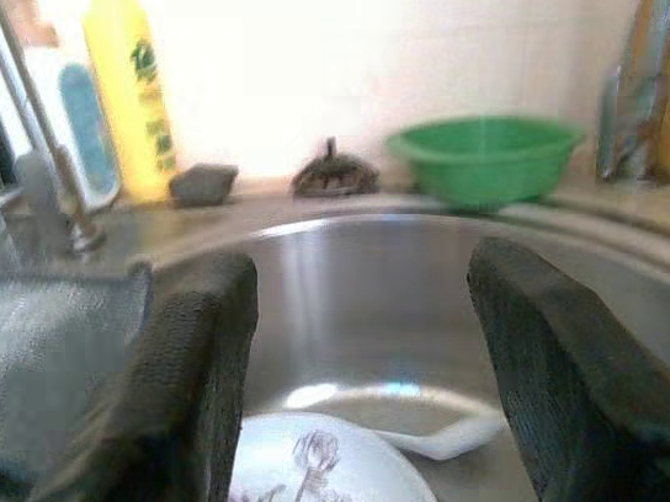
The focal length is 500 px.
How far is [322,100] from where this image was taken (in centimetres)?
45.7

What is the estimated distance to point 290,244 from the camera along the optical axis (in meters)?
0.389

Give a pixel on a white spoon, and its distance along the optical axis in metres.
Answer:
(446,436), 0.366 metres

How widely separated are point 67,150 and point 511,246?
1.165 ft

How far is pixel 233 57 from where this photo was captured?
0.436 meters

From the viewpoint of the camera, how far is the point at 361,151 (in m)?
0.480

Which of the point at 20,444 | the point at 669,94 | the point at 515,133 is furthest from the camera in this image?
the point at 515,133

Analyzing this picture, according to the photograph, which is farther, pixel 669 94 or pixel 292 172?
pixel 292 172

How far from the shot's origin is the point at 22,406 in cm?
25.0

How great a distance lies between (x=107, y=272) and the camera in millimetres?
324

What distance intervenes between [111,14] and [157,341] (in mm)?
400

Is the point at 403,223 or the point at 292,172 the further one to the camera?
the point at 292,172

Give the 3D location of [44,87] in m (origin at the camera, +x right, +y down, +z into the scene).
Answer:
(-0.223, -0.126, 0.370)

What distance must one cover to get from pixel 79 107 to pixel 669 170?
0.469 m

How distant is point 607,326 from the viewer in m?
0.066

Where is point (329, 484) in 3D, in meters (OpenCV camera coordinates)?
(-0.004, 0.153, 0.334)

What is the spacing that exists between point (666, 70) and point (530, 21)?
0.124 m

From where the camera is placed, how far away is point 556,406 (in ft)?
0.218
